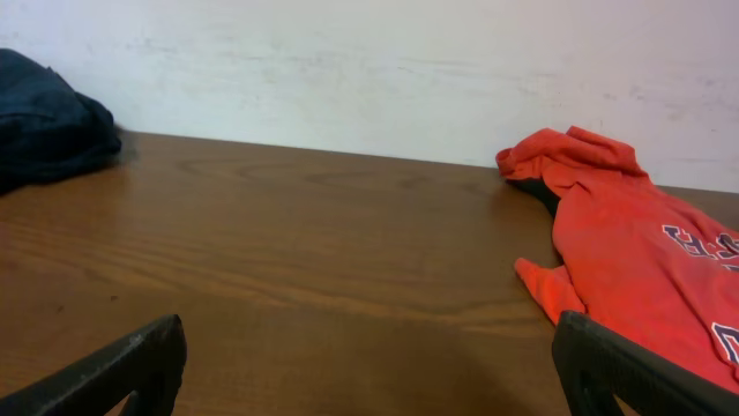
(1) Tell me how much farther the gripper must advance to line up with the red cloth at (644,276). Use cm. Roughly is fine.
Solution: Roughly 22 centimetres.
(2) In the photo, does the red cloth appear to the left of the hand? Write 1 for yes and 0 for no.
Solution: 0
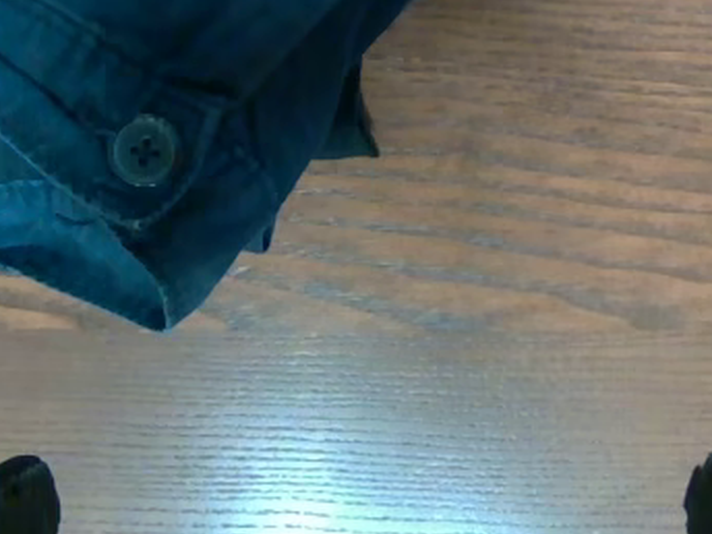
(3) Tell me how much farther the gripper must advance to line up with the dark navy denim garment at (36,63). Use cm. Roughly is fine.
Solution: Roughly 8 centimetres.
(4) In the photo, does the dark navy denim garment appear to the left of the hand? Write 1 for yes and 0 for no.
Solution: 1
